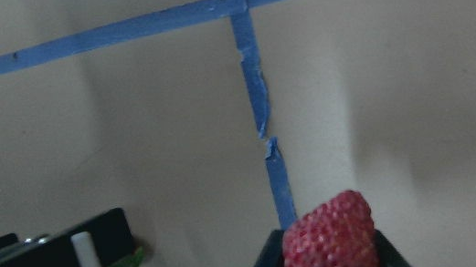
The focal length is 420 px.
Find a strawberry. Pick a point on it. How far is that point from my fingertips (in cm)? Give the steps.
Where the fingertips would meet: pixel (325, 254), depth ≈ 16.0 cm
Strawberry: pixel (330, 254), depth ≈ 13.2 cm
Forward = object depth − fingertip depth = 13.2 − 16.0 = -2.8 cm
Right of the fingertips ≈ -0.1 cm
Down from the fingertips ≈ -1.0 cm
Total distance = √(forward² + right² + down²) = √((-2.8)² + (-0.1)² + (-1.0)²) = 3.0 cm
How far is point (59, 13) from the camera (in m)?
0.22
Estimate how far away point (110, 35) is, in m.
0.21
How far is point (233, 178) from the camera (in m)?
0.21
